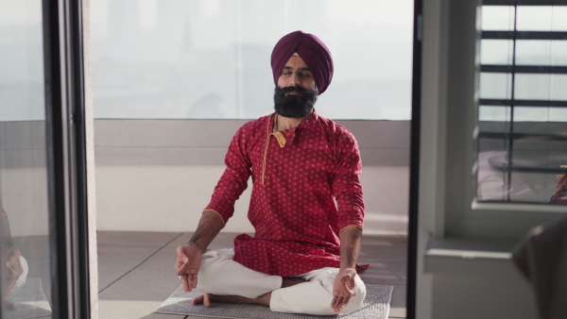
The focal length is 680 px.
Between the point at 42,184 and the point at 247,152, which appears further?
the point at 247,152

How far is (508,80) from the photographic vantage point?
1.61 meters

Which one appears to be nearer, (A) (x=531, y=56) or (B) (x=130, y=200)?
(A) (x=531, y=56)

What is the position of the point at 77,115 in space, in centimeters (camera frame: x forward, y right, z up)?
(210, -64, 14)

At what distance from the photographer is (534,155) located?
1.63 meters

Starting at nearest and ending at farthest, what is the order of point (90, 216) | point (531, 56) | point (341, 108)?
1. point (531, 56)
2. point (90, 216)
3. point (341, 108)

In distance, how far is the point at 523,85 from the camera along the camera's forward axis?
1.61 meters

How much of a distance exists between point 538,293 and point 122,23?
3.85 m

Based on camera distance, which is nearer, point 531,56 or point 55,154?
point 531,56

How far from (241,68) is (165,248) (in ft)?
4.16

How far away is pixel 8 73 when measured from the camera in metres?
1.73

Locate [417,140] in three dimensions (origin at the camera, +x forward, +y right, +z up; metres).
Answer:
(1.59, 0.31, 0.05)

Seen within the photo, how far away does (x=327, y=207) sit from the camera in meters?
2.86

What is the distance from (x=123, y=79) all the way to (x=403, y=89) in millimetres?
1848

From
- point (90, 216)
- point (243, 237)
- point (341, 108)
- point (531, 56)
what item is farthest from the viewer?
point (341, 108)

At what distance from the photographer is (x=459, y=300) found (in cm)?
159

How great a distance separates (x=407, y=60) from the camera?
170 inches

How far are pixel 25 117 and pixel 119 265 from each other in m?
1.91

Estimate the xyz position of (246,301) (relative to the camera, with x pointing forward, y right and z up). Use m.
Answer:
(2.87, -0.16, -0.60)

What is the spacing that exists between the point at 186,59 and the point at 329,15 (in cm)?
97

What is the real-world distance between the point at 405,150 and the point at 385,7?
92 centimetres

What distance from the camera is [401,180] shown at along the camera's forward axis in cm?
429

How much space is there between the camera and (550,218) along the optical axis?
1596 mm
